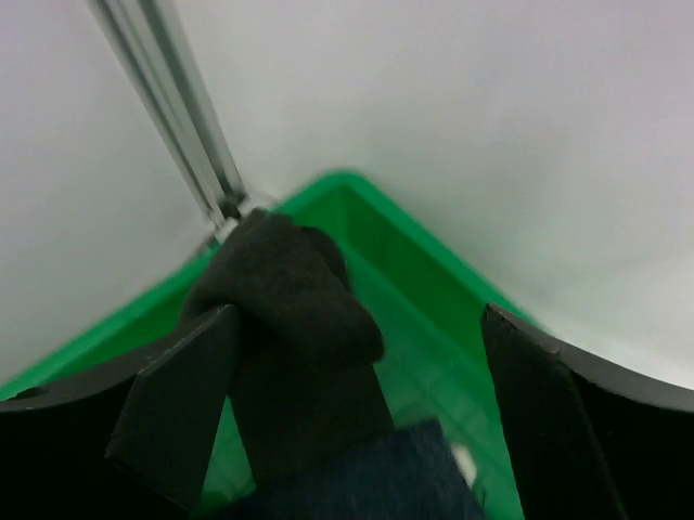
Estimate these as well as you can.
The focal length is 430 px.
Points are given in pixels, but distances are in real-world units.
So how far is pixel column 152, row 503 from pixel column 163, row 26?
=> about 248 millimeters
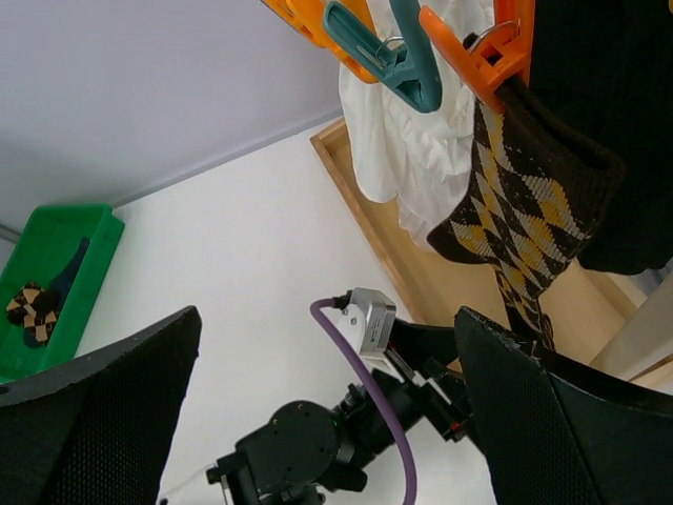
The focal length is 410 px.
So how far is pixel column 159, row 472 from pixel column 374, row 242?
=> about 514 millimeters
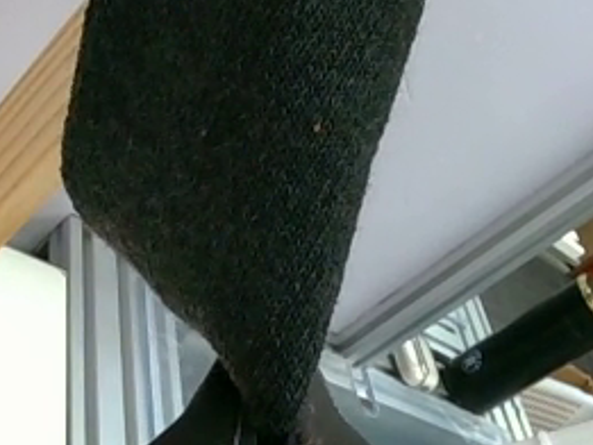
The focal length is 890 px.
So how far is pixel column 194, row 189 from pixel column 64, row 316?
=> about 498 millimeters
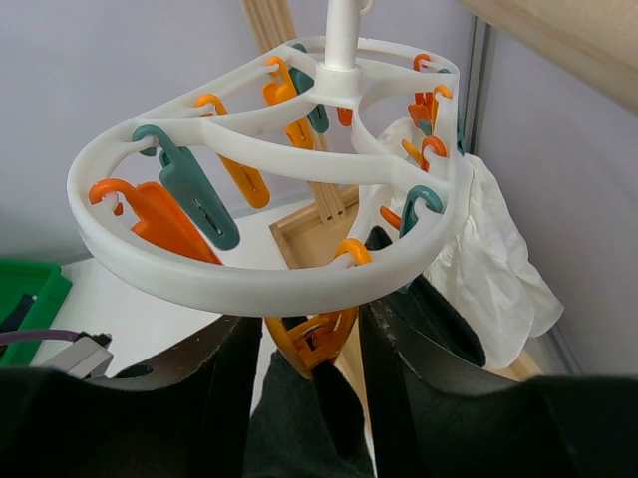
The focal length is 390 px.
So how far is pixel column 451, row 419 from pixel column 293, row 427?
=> about 128 millimeters
